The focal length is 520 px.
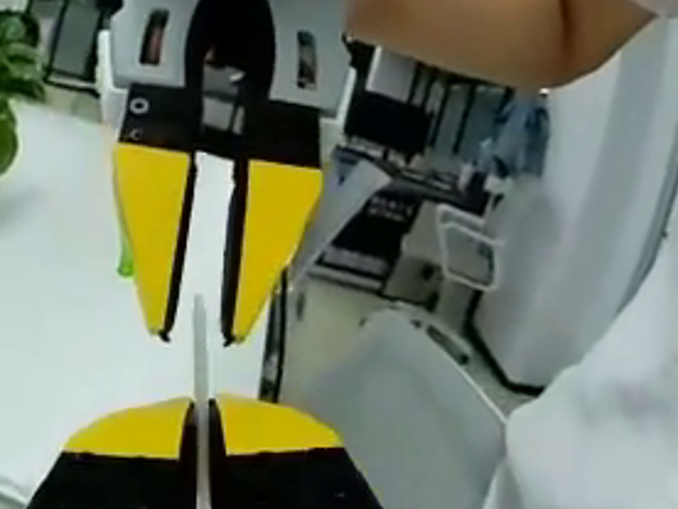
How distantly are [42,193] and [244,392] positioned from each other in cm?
57.8

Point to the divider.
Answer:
(200, 357)

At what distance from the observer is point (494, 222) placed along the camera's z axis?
287.2 centimetres

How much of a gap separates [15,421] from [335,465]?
1.121 ft

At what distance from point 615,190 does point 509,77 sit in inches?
82.61

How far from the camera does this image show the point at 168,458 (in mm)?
84

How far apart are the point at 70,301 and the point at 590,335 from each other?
2.13 m

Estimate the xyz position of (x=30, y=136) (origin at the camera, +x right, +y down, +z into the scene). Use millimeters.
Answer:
(-793, -295, 1146)

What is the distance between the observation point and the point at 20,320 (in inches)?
17.17

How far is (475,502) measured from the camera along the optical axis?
0.25 m

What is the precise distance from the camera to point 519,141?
8.708 ft

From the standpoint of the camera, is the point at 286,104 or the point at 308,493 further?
the point at 286,104

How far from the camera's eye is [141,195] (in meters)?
0.12

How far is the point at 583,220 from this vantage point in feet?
7.14

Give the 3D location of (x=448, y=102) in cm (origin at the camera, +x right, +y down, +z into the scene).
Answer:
(104.7, -133.7, 455.6)

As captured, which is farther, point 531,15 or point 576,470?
point 531,15

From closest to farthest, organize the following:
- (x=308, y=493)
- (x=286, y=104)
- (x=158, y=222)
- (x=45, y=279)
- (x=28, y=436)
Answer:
(x=308, y=493) → (x=158, y=222) → (x=286, y=104) → (x=28, y=436) → (x=45, y=279)

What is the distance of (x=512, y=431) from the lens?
248 millimetres
